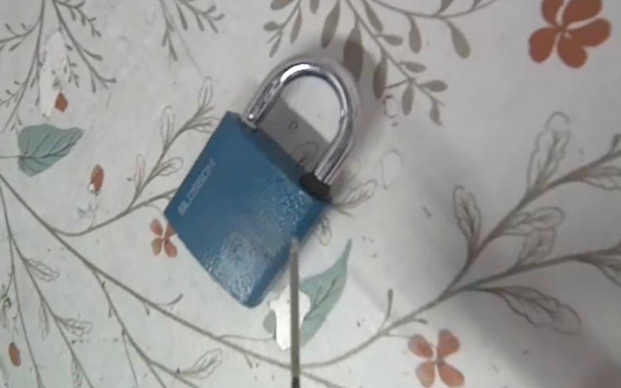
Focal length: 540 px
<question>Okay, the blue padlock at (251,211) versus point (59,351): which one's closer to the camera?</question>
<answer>It's the blue padlock at (251,211).</answer>
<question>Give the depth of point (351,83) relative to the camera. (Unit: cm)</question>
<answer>I'd say 13.8cm.</answer>
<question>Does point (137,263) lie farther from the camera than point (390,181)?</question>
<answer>Yep</answer>
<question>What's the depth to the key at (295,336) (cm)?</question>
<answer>Its depth is about 15.0cm.</answer>
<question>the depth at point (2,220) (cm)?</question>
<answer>20.0cm.</answer>
